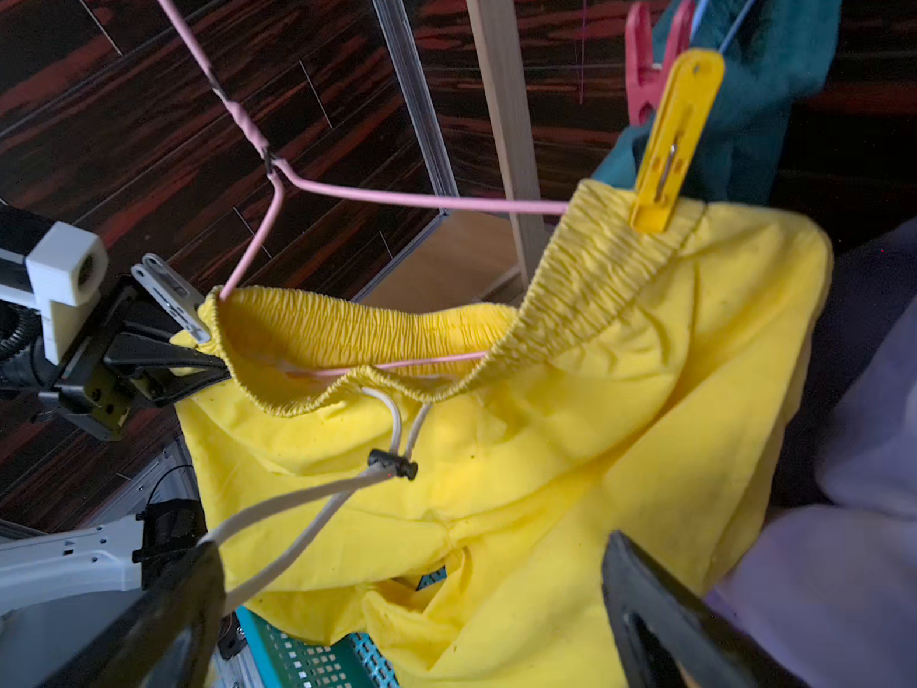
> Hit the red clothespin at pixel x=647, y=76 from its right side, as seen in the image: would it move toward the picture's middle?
yes
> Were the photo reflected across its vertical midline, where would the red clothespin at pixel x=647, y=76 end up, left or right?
left
